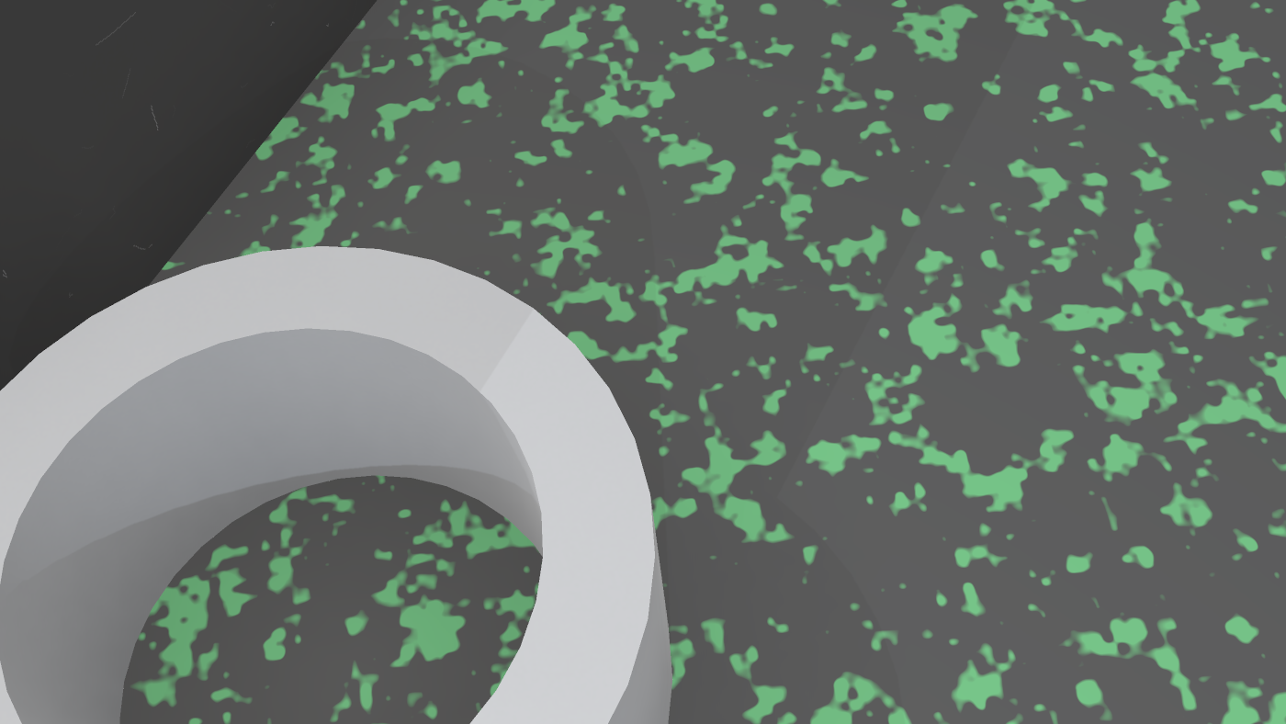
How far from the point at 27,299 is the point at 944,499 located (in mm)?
163

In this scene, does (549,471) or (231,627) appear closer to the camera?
(549,471)

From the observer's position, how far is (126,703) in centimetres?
25.5

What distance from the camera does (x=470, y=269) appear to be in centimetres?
29.7

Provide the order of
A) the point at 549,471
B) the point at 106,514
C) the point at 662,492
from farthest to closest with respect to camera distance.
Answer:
the point at 662,492 → the point at 106,514 → the point at 549,471

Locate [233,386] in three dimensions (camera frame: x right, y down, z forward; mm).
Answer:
(-64, 4, 243)

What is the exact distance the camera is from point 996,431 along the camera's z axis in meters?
0.271

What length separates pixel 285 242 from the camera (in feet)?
0.996

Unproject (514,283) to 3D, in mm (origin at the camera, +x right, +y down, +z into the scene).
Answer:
(-24, -15, 295)

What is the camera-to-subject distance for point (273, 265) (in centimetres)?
24.1

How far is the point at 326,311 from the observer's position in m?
0.235

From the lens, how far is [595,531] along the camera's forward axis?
0.213 meters

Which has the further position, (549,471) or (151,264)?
(151,264)

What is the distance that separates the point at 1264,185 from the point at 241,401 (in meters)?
0.193

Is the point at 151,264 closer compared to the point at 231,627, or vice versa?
the point at 231,627

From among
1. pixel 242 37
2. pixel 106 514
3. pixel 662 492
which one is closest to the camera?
pixel 106 514

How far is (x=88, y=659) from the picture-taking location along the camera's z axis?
243mm

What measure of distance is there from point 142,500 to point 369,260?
0.178 ft

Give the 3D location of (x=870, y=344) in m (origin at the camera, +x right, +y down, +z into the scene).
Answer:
(0.041, -0.003, 0.282)

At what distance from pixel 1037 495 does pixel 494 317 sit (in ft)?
0.327

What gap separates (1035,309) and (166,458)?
15.5 cm

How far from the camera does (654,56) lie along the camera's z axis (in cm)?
32.3
